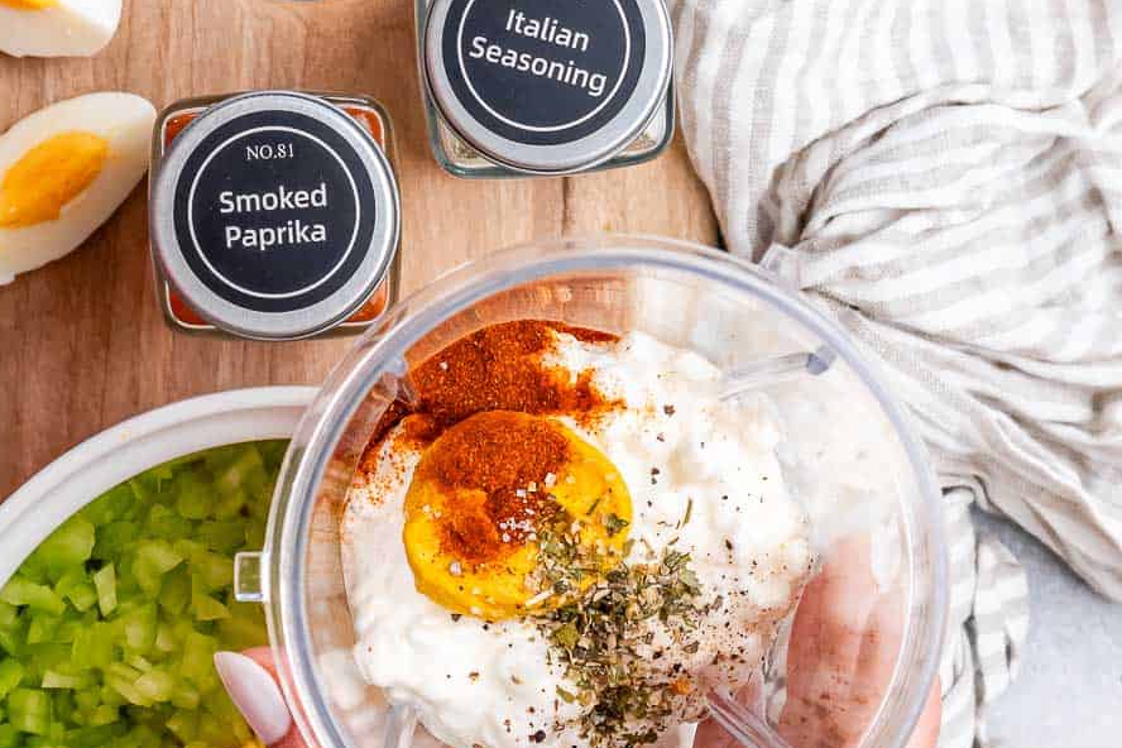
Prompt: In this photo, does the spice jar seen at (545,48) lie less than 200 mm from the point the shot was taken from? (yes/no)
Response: no

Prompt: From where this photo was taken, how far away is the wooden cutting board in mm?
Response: approximately 466 mm

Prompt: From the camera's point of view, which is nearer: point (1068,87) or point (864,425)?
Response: point (864,425)

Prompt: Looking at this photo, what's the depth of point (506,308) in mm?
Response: approximately 391 mm

